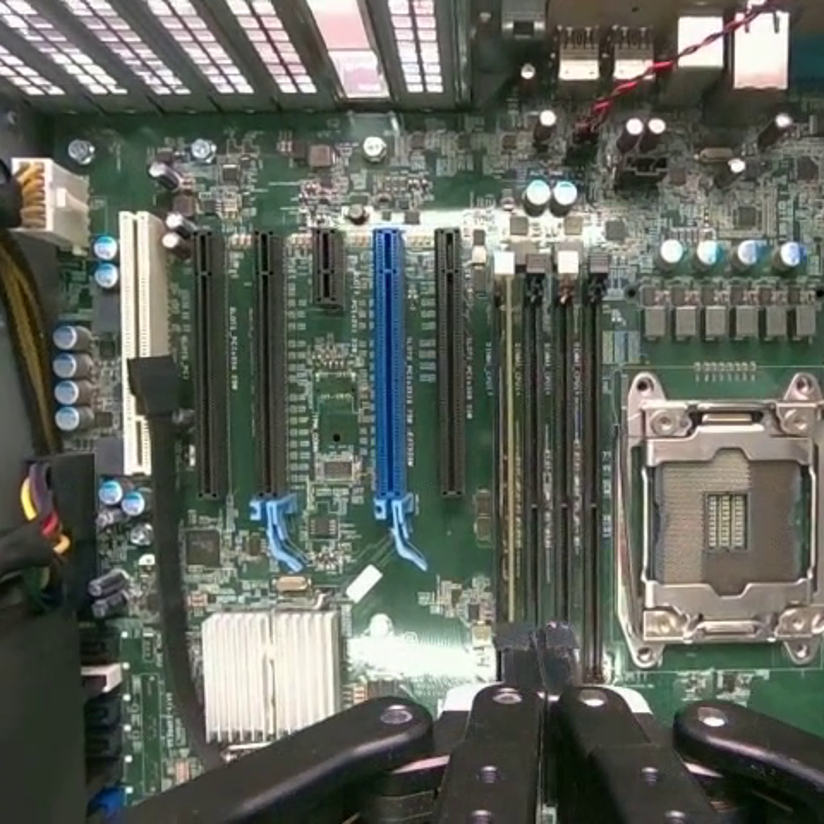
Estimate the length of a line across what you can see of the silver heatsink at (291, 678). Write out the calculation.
True size ≈ 4.6 cm
Opposite edges: (203, 678), (342, 678)
Size in pixels = 342 - 203 = 139 px
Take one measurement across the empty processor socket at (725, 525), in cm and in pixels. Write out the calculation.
True size ≈ 8.3 cm
Opposite edges: (723, 400), (727, 641)
Size in pixels = √((727 - 723)² + (641 - 400)²) = 241 px
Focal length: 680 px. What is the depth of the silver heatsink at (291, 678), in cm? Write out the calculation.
Depth = focal length × true size / size in pixels = 680 × 4.6 / 139 = 22.5 cm
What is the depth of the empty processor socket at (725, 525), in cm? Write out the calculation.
Depth = focal length × true size / size in pixels = 680 × 8.3 / 241 = 23.4 cm
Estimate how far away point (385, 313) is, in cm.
22.6
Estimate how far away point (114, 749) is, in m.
0.23
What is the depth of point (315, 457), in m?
0.23
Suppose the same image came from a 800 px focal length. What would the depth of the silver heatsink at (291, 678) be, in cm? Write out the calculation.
Depth = focal length × true size / size in pixels = 800 × 4.6 / 139 = 26.5 cm
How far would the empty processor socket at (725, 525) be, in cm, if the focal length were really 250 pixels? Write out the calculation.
Depth = focal length × true size / size in pixels = 250 × 8.3 / 241 = 8.6 cm
